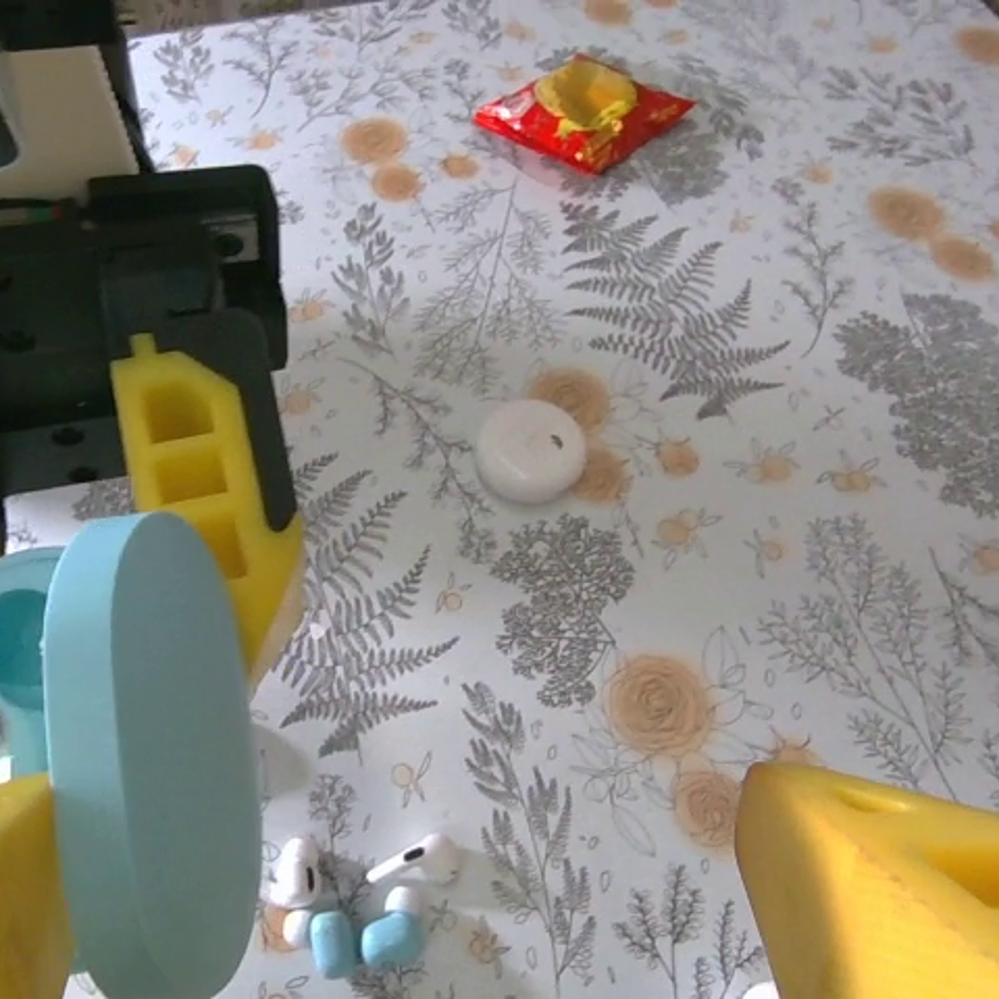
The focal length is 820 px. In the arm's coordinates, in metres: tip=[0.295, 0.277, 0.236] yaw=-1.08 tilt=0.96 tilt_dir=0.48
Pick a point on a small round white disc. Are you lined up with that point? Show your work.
Small round white disc: at (529, 442)
Where the gripper would land if it went straight down: (405, 913)
Gap right in the image ≈ 0.057 m
Gap up in the image ≈ 0.184 m
Image right, in the arm's axes = (cos(yaw), sin(yaw)) = (cos(-1.08), sin(-1.08)) = (0.471, -0.882)
Image up, in the arm's axes = (-sin(yaw), cos(yaw)) = (0.882, 0.471)
Move = gap right × image right + gap up × image up = 0.057 × (0.471, -0.882) + 0.184 × (0.882, 0.471) = (0.189, 0.036) m
Target = tip + move = (0.295, 0.277) + (0.189, 0.036) = (0.484, 0.313) m
Distance to move = √(0.189² + 0.036²) = 0.192 m
Lined up (within 0.02 m)? 0.192 ≥ 0.02, so no
